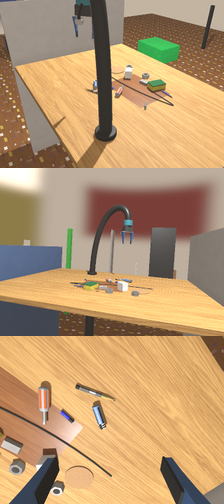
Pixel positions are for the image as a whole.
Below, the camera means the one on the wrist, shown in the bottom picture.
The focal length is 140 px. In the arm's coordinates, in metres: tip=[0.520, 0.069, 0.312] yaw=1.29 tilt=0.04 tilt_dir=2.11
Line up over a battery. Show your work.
Battery: pixel (99, 416)
Where the gripper would land: (107, 390)
Offset right in the picture ≈ -0.023 m
Offset up in the picture ≈ -0.069 m
Picture right, in the arm's axes = (cos(yaw), sin(yaw)) = (cos(1.29), sin(1.29)) = (0.277, 0.961)
Picture up, in the arm's axes = (-sin(yaw), cos(yaw)) = (-0.961, 0.277)
Move = offset right × picture right + offset up × picture up = -0.023 × (0.277, 0.961) + (-0.069) × (-0.961, 0.277) = (0.060, -0.041) m
Target = tip + move = (0.520, 0.069) + (0.060, -0.041) = (0.580, 0.028) m
Length of the move = √(0.060² + (-0.041)²) = 0.073 m
Lined up already (within 0.02 m)? 0.073 ≥ 0.02, so no
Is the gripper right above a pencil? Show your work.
Pencil: pixel (93, 392)
Where the gripper would land: (107, 390)
Offset right in the picture ≈ -0.037 m
Offset up in the picture ≈ -0.004 m
Picture right, in the arm's axes = (cos(yaw), sin(yaw)) = (cos(1.29), sin(1.29)) = (0.277, 0.961)
Picture up, in the arm's axes = (-sin(yaw), cos(yaw)) = (-0.961, 0.277)
Move = offset right × picture right + offset up × picture up = -0.037 × (0.277, 0.961) + (-0.004) × (-0.961, 0.277) = (-0.006, -0.037) m
Target = tip + move = (0.520, 0.069) + (-0.006, -0.037) = (0.514, 0.032) m
Length of the move = √((-0.006)² + (-0.037)²) = 0.037 m
Lined up (within 0.02 m)? 0.037 ≥ 0.02, so no
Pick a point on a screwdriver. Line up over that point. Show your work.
Screwdriver: pixel (43, 401)
Where the gripper would land: (107, 390)
Offset right in the picture ≈ -0.166 m
Offset up in the picture ≈ -0.025 m
Picture right, in the arm's axes = (cos(yaw), sin(yaw)) = (cos(1.29), sin(1.29)) = (0.277, 0.961)
Picture up, in the arm's axes = (-sin(yaw), cos(yaw)) = (-0.961, 0.277)
Move = offset right × picture right + offset up × picture up = -0.166 × (0.277, 0.961) + (-0.025) × (-0.961, 0.277) = (-0.022, -0.166) m
Target = tip + move = (0.520, 0.069) + (-0.022, -0.166) = (0.498, -0.097) m
Length of the move = √((-0.022)² + (-0.166)²) = 0.167 m
Lined up already (within 0.02 m)? 0.167 ≥ 0.02, so no
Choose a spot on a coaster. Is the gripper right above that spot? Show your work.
Coaster: pixel (79, 477)
Where the gripper would land: (107, 390)
Offset right in the picture ≈ -0.101 m
Offset up in the picture ≈ -0.301 m
Picture right, in the arm's axes = (cos(yaw), sin(yaw)) = (cos(1.29), sin(1.29)) = (0.277, 0.961)
Picture up, in the arm's axes = (-sin(yaw), cos(yaw)) = (-0.961, 0.277)
Move = offset right × picture right + offset up × picture up = -0.101 × (0.277, 0.961) + (-0.301) × (-0.961, 0.277) = (0.261, -0.180) m
Target = tip + move = (0.520, 0.069) + (0.261, -0.180) = (0.781, -0.111) m
Length of the move = √(0.261² + (-0.180)²) = 0.317 m
Lined up (within 0.02 m)? 0.317 ≥ 0.02, so no
